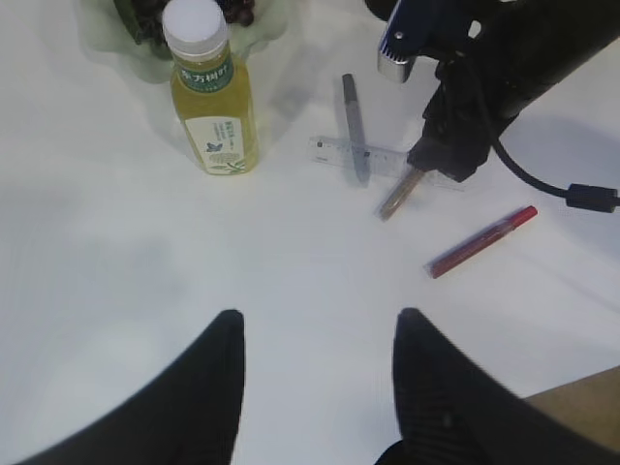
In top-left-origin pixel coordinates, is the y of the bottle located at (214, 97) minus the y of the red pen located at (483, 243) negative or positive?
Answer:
negative
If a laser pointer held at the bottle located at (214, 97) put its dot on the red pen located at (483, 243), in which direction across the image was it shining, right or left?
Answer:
right
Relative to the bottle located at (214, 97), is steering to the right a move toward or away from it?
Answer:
away from
